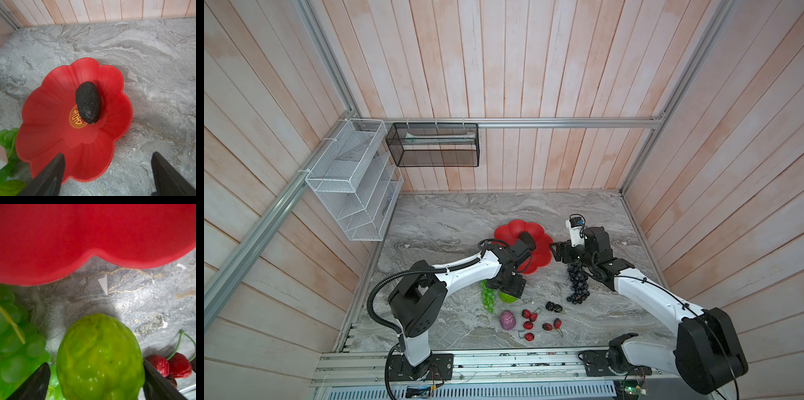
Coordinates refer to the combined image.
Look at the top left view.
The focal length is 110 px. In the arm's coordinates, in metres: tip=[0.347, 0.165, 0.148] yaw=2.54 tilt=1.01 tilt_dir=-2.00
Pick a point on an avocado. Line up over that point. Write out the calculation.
Avocado: pixel (89, 102)
Where the gripper would land: (124, 160)
Gap right in the image: about -0.056 m
Gap up in the image: about 0.095 m
Image right, in the arm's axes = (cos(yaw), sin(yaw)) = (cos(2.54), sin(2.54)) = (-0.824, 0.566)
Image up, in the arm's axes = (-sin(yaw), cos(yaw)) = (-0.566, -0.824)
Move = gap right * image right + gap up * image up = -0.056 * (-0.824, 0.566) + 0.095 * (-0.566, -0.824) = (-0.008, -0.110) m
New position = tip + move = (0.347, 0.165) + (-0.008, -0.110) = (0.339, 0.055) m
Distance to move = sqrt((-0.008)^2 + (-0.110)^2) = 0.110 m
Lined up to begin with (within 0.02 m)? 0.110 >= 0.02, so no
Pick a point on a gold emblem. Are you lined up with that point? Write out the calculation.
Gold emblem: pixel (74, 119)
Where the gripper would land: (124, 160)
Gap right in the image: about -0.113 m
Gap up in the image: about 0.084 m
Image right, in the arm's axes = (cos(yaw), sin(yaw)) = (cos(2.54), sin(2.54)) = (-0.824, 0.566)
Image up, in the arm's axes = (-sin(yaw), cos(yaw)) = (-0.566, -0.824)
Move = gap right * image right + gap up * image up = -0.113 * (-0.824, 0.566) + 0.084 * (-0.566, -0.824) = (0.046, -0.133) m
New position = tip + move = (0.347, 0.165) + (0.046, -0.133) = (0.393, 0.032) m
Distance to move = sqrt(0.046^2 + (-0.133)^2) = 0.141 m
Lined up (within 0.02 m)? 0.141 >= 0.02, so no
